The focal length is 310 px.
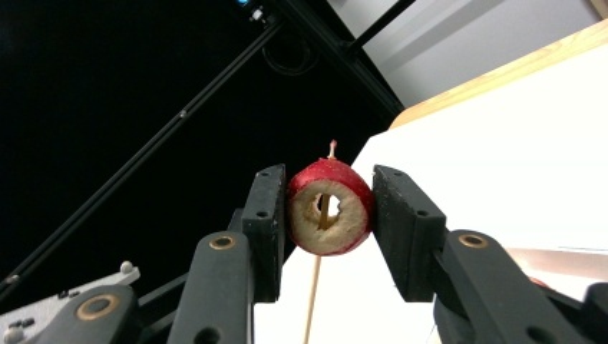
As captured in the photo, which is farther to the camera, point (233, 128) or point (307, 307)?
point (233, 128)

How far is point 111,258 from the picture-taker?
951mm

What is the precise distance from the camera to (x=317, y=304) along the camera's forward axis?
359mm

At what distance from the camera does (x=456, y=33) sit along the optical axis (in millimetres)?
1424

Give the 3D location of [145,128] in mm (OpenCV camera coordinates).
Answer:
(-528, -145, 1040)

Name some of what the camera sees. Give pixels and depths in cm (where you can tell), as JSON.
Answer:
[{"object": "skewer", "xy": [311, 301]}, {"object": "cored red fruit", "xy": [343, 232], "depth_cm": 9.1}]

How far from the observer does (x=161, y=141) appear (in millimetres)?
1031

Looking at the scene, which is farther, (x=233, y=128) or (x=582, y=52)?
(x=233, y=128)

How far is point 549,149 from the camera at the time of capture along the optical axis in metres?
0.26

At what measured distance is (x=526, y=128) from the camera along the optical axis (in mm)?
298

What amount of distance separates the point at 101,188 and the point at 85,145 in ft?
0.48

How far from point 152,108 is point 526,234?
1.11 m

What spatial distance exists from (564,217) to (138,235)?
1071 mm

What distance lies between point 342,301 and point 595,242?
0.717 feet

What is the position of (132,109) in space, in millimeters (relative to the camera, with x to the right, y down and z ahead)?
(-566, -205, 1027)

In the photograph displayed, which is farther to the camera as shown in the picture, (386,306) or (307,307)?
(307,307)

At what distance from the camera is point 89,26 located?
39.02 inches

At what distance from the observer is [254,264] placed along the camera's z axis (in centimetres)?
7.3
